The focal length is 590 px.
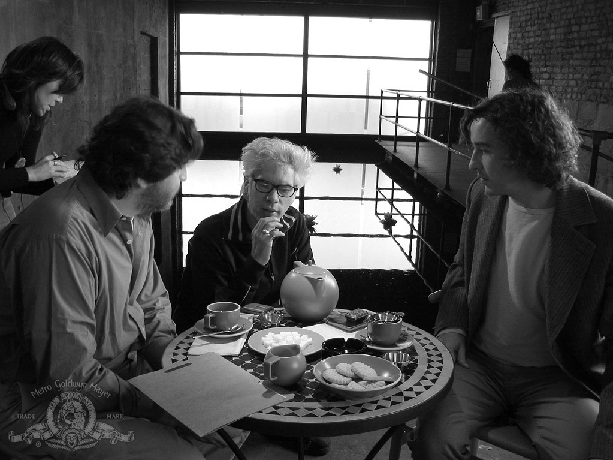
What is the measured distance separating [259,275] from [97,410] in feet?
2.98

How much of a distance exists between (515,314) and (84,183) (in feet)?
4.01

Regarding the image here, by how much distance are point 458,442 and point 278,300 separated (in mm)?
1007

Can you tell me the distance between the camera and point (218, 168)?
764 cm

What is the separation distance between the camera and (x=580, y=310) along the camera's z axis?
5.16 feet

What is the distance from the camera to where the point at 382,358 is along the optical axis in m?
1.41

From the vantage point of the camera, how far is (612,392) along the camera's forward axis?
55.4 inches

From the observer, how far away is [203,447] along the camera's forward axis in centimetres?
142

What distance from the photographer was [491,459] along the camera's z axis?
204 centimetres

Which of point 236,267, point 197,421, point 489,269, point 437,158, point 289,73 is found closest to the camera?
point 197,421

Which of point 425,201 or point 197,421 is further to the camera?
point 425,201

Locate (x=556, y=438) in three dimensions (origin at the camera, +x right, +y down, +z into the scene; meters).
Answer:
(0.61, 0.51, 1.46)

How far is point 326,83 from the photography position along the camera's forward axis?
10.0 metres

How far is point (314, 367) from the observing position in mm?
1411

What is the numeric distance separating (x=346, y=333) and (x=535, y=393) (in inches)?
21.2

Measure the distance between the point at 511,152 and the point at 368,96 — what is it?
8652 mm

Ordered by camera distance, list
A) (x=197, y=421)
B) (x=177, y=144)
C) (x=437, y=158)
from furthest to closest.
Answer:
(x=437, y=158)
(x=177, y=144)
(x=197, y=421)

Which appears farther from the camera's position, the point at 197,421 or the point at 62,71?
the point at 62,71

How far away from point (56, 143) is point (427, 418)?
4.34m

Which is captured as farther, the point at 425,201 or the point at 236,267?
the point at 425,201

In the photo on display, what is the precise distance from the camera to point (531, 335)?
1690 millimetres

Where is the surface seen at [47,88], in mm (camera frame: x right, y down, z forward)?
(-1047, -570, 2396)

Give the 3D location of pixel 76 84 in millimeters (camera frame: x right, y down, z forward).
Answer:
(-961, -607, 2488)
